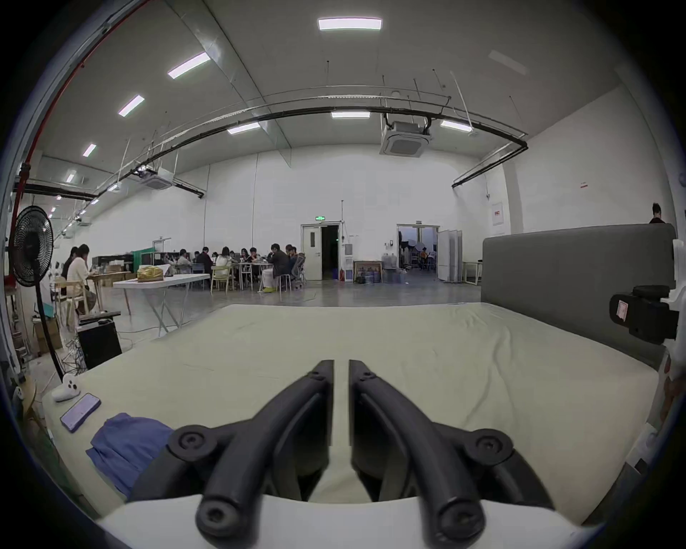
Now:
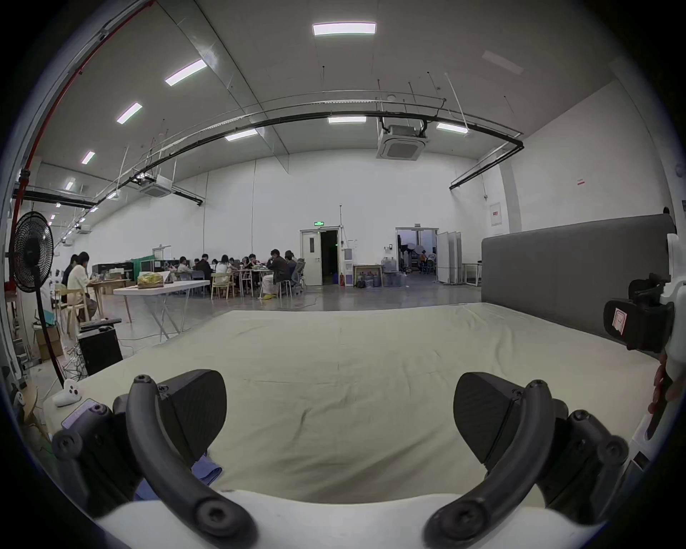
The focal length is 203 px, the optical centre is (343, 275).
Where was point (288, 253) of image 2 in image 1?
[289, 247]
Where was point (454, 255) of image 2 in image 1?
[455, 253]
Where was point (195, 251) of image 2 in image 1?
[196, 243]
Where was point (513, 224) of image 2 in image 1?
[515, 224]
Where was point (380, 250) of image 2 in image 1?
[381, 246]
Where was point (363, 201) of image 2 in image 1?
[365, 197]
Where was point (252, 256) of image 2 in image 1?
[253, 250]
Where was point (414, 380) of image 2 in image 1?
[412, 379]
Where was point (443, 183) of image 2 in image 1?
[446, 180]
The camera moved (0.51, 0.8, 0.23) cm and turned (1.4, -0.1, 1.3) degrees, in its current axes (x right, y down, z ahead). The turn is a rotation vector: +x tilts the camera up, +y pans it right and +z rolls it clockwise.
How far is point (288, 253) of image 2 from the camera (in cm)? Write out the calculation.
In image 1: (289, 247)
Lens distortion: small
Corrected for the turn = (289, 247) rotated by (-1.4, 0.1, -1.3) degrees = (289, 253)
Shift in x = 289 - 288 = 1 px, too small to triangulate
Depth: about 604.7 cm
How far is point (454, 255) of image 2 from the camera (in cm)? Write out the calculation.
In image 1: (455, 253)
Lens distortion: too large to triangulate
Depth: about 626.3 cm
